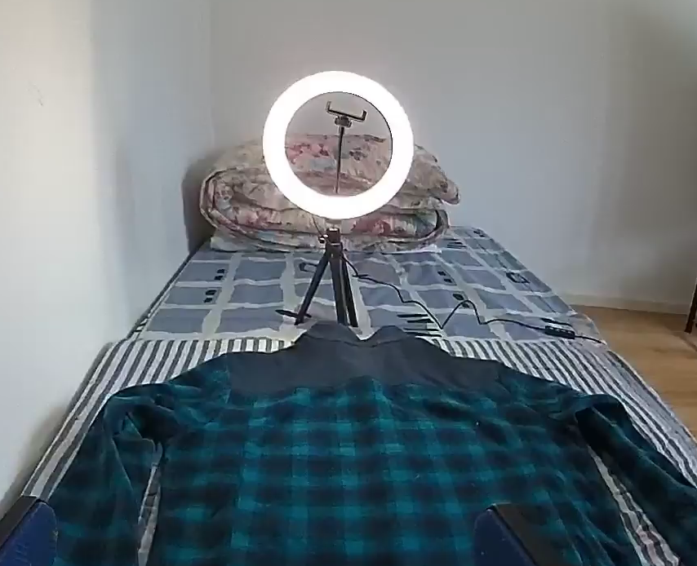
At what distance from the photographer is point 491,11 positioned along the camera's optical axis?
5.877ft

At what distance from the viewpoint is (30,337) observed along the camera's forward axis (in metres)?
0.570

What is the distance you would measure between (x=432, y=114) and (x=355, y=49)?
1.280ft

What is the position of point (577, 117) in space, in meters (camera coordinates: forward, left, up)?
(1.967, -1.018, 0.749)

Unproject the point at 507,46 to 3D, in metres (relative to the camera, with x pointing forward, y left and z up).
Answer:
(1.847, -0.681, 0.982)

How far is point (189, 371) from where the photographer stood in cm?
76.1

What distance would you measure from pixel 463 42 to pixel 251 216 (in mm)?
1147

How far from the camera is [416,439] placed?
0.644 meters

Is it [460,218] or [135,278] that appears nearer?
[135,278]

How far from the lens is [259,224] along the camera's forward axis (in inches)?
57.96

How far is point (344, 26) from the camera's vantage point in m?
1.759

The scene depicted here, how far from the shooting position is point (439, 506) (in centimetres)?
52.8

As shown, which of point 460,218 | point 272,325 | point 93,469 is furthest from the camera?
point 460,218

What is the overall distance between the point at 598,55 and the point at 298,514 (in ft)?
7.283

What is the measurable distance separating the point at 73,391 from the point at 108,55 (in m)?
0.627

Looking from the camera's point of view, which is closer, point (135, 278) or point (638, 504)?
point (638, 504)

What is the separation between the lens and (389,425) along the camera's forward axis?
0.668m

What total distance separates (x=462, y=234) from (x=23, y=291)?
159.1 cm

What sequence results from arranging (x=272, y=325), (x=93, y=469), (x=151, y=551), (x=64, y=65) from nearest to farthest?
(x=151, y=551)
(x=93, y=469)
(x=64, y=65)
(x=272, y=325)

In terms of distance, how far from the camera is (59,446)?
1.853ft

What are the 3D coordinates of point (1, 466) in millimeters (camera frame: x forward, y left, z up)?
(470, 417, -213)

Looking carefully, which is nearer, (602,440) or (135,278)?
(602,440)

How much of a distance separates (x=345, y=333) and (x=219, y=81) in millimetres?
1316
